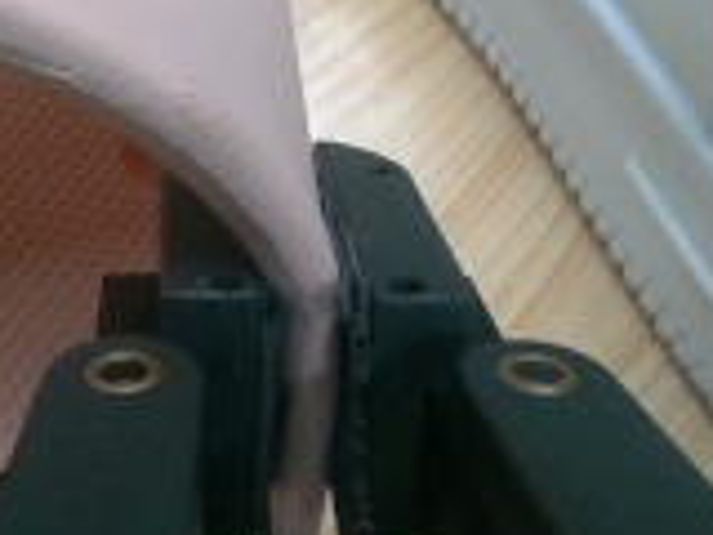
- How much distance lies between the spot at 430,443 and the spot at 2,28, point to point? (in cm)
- 4.9 centimetres
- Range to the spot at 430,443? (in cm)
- 8.6 centimetres
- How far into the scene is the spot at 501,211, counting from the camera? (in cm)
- 18.7 centimetres
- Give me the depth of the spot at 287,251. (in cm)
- 8.6 centimetres
